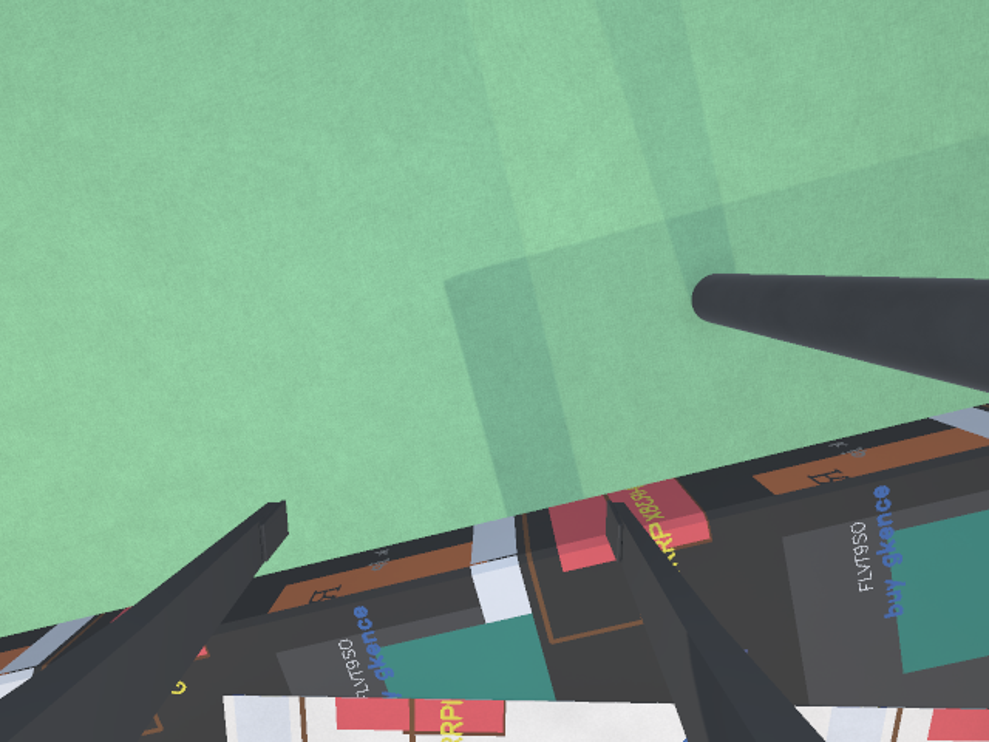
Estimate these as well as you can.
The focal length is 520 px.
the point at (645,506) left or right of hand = right
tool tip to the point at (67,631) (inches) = 6.0
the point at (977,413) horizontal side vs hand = right
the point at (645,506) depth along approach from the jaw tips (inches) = 0.5
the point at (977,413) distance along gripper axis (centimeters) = 2.3
